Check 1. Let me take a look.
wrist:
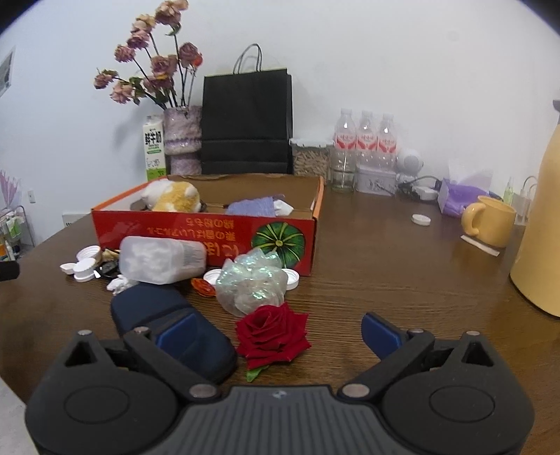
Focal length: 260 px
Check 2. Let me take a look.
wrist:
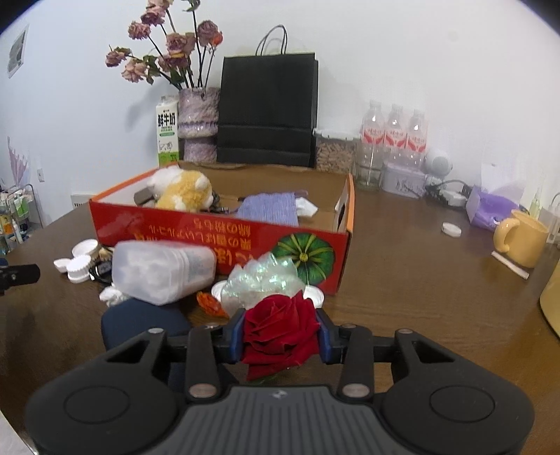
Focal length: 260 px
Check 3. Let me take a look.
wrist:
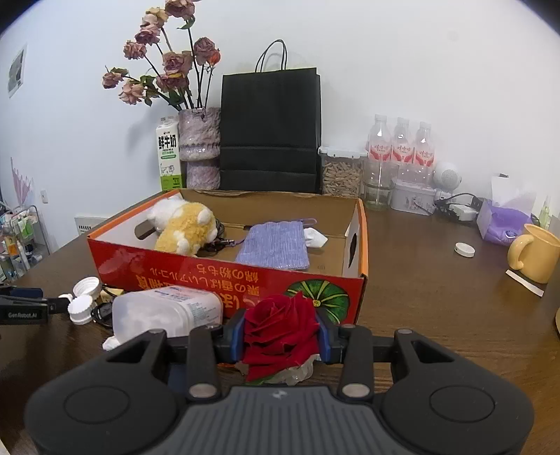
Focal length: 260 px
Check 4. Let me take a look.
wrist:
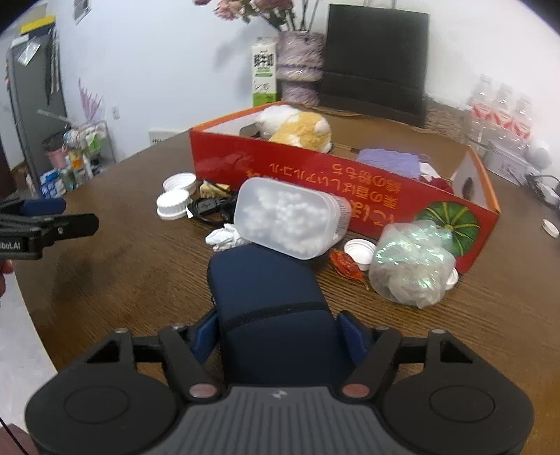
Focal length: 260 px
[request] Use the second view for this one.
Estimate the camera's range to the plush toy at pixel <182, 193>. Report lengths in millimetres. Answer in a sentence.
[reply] The depth is 328 millimetres.
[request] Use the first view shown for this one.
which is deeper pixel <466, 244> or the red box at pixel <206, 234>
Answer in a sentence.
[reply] That would be pixel <466, 244>.
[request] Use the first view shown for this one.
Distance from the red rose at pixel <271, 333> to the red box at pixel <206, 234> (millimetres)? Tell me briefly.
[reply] roughly 157 millimetres
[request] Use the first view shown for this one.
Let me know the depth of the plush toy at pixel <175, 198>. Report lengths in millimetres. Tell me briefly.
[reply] About 374 millimetres from the camera.
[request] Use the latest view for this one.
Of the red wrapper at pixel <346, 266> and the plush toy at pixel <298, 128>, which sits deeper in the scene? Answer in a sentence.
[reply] The plush toy, it's more distant.
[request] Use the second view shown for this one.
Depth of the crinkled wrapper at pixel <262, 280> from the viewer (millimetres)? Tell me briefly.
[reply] Maybe 186 millimetres.
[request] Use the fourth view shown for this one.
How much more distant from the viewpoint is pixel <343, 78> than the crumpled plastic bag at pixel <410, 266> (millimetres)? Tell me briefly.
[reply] About 363 millimetres.
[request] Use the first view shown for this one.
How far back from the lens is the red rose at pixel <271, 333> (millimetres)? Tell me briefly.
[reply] Roughly 181 millimetres from the viewpoint.
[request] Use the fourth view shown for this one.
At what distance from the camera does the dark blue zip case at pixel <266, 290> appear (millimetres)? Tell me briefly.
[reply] Maybe 136 millimetres.
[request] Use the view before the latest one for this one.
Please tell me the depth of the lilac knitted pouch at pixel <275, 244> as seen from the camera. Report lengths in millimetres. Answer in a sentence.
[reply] The camera is 351 millimetres from the lilac knitted pouch at pixel <275, 244>.
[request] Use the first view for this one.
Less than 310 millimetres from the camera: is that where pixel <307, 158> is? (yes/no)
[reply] No
